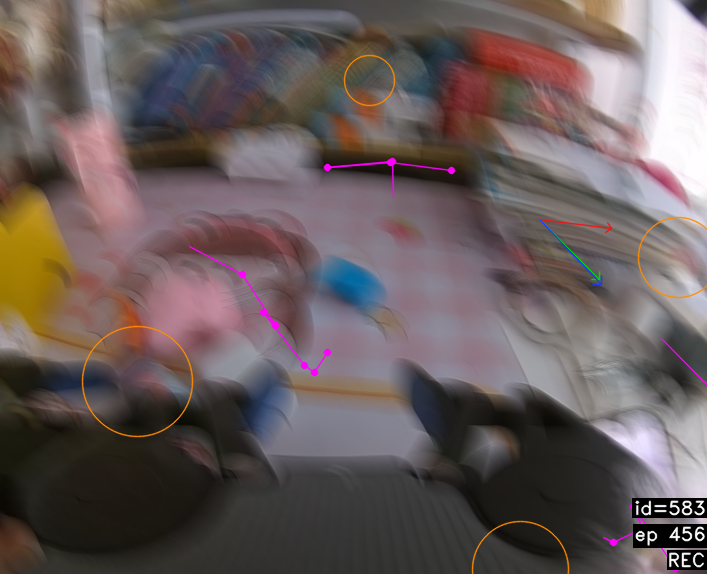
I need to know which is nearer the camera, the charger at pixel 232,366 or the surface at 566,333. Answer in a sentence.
In this photo, of the charger at pixel 232,366 and the surface at 566,333, the one closer to the camera is the charger at pixel 232,366.

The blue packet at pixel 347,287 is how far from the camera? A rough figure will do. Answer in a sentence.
The distance from the camera to the blue packet at pixel 347,287 is 26 cm.

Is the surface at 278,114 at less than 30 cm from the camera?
No

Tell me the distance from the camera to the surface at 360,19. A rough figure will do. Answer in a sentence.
The camera is separated from the surface at 360,19 by 43 cm.

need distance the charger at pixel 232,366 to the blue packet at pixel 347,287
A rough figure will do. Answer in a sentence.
The Euclidean distance from the charger at pixel 232,366 to the blue packet at pixel 347,287 measures 11 cm.

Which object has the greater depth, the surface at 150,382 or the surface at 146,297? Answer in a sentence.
Between the surface at 150,382 and the surface at 146,297, the greater distance from the camera belongs to the surface at 146,297.

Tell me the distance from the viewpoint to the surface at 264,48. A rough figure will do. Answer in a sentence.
Along the camera's viewing axis, the surface at 264,48 is 42 cm out.

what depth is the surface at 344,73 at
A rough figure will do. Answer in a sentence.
Looking through the camera, the surface at 344,73 is about 44 cm away.

